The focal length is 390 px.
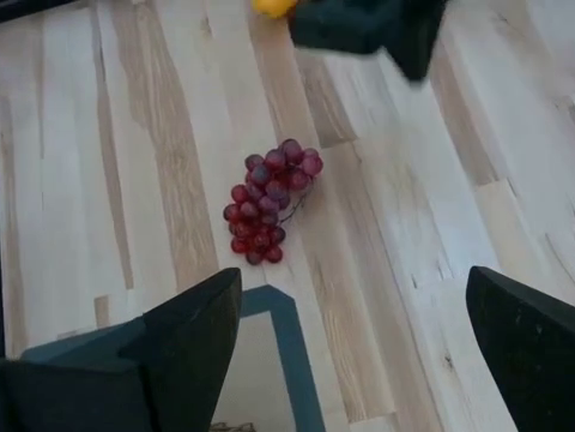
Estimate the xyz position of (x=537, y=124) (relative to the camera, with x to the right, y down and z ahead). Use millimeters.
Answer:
(258, -95, 379)

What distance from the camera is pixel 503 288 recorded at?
85 mm

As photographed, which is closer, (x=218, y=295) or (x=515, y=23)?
(x=218, y=295)

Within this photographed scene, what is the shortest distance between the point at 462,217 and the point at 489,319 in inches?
12.13

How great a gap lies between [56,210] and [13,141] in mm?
112

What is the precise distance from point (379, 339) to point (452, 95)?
0.26 metres

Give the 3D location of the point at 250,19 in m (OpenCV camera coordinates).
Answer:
(-0.043, -0.234, 0.469)

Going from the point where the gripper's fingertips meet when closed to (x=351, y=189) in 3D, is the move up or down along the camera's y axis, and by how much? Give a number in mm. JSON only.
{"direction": "up", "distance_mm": 47}

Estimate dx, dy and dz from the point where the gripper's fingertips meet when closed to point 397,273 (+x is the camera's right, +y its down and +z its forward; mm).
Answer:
(87, 36, 261)

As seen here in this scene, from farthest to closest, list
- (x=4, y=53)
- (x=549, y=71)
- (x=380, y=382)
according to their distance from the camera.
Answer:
(x=4, y=53)
(x=549, y=71)
(x=380, y=382)

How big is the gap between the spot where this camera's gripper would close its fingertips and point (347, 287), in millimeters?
273

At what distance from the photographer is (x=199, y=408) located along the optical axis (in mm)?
79

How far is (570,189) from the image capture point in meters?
0.36

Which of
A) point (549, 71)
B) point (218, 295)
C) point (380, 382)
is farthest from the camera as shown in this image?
point (549, 71)

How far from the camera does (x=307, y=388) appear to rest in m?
0.36

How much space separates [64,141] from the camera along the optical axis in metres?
0.47

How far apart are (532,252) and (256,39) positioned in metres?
0.38

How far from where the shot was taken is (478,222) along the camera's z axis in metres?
0.37

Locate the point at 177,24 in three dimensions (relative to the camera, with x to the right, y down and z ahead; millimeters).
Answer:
(-133, -233, 485)

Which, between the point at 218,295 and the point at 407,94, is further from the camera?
the point at 407,94

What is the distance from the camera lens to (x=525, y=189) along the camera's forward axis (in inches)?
14.41

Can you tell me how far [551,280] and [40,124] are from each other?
1.910 ft

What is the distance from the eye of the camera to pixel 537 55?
1.302 ft

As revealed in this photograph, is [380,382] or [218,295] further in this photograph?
[380,382]

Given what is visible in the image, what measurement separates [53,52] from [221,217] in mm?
316

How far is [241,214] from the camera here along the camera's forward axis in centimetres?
37.3

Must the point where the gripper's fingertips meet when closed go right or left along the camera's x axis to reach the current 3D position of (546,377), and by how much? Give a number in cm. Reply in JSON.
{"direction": "right", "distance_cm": 3.0}
